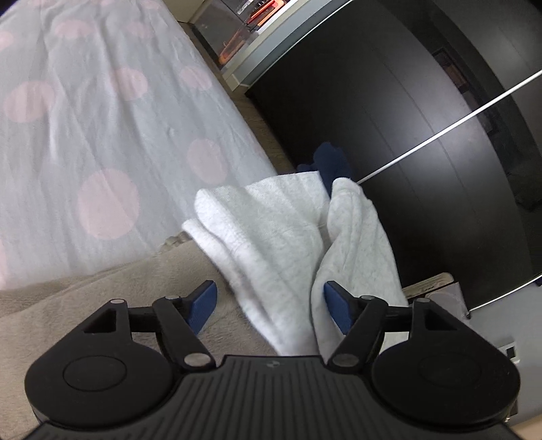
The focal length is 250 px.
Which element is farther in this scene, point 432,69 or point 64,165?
point 432,69

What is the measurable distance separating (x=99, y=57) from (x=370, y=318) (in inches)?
15.96

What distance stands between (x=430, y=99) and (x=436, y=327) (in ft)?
3.948

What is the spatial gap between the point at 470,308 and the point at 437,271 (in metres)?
0.354

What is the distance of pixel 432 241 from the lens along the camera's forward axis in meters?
1.074

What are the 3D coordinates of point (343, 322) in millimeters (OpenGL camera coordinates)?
(36, -47, -113)

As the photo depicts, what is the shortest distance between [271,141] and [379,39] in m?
0.851

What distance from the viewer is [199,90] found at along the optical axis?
389 millimetres

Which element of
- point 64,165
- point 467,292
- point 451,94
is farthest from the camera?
point 467,292

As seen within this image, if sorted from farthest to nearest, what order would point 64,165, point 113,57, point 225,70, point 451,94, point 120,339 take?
point 225,70, point 451,94, point 113,57, point 64,165, point 120,339

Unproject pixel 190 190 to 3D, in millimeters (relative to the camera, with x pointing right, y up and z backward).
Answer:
(-94, 42, -290)

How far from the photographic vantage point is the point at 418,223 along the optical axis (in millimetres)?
1093

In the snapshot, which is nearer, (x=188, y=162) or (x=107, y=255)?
(x=107, y=255)

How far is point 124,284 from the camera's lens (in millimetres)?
132

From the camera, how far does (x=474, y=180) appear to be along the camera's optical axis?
2.825 ft

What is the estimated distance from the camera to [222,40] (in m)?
1.619

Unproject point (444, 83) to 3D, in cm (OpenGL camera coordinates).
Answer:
(78.4, 63.8, -80.4)

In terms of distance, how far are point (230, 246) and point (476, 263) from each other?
4.466 ft

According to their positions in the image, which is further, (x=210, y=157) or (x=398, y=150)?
(x=398, y=150)

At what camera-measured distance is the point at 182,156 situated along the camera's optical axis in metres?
0.301

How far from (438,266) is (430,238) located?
6.61 inches

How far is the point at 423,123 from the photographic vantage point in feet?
3.067

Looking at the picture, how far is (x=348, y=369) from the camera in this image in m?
0.056
